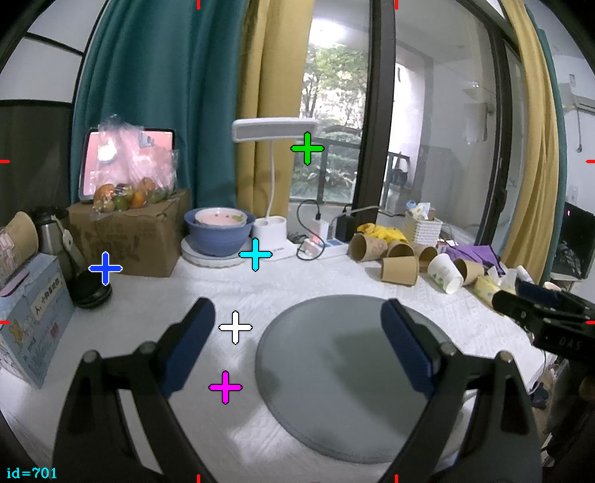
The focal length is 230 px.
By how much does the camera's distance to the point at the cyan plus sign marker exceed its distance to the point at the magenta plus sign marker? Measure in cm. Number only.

33.1

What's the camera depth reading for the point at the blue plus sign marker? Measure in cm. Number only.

34.9

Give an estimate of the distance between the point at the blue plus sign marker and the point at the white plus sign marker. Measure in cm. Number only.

31.8

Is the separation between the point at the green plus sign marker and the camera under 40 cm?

No.

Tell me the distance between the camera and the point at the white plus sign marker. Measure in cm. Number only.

31.2

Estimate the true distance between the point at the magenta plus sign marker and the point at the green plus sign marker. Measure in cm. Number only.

64.6

